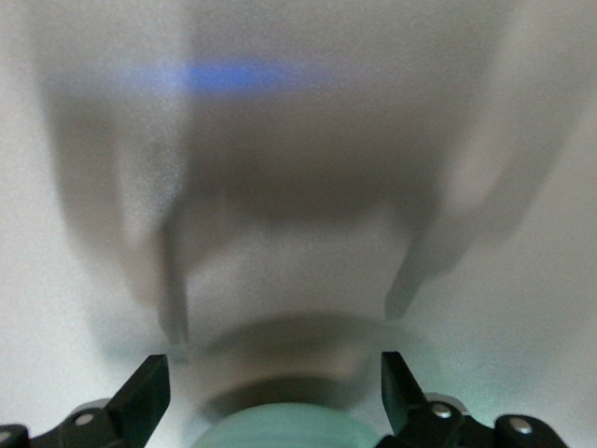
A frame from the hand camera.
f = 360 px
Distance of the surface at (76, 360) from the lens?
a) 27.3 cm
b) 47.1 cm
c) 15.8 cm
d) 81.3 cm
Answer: c) 15.8 cm
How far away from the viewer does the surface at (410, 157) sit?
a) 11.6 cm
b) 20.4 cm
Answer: a) 11.6 cm
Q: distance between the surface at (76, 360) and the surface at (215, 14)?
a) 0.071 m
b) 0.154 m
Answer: b) 0.154 m
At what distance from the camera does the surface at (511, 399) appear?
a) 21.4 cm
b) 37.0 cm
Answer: a) 21.4 cm
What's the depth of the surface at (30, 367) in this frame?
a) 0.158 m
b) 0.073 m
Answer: a) 0.158 m
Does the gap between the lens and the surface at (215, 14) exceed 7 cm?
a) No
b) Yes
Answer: b) Yes
